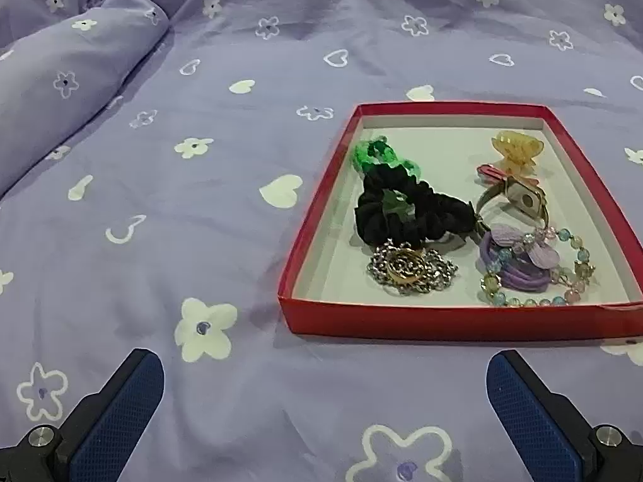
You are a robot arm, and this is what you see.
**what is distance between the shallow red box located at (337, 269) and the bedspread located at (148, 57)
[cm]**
62.3 centimetres.

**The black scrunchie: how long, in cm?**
7.7 centimetres.

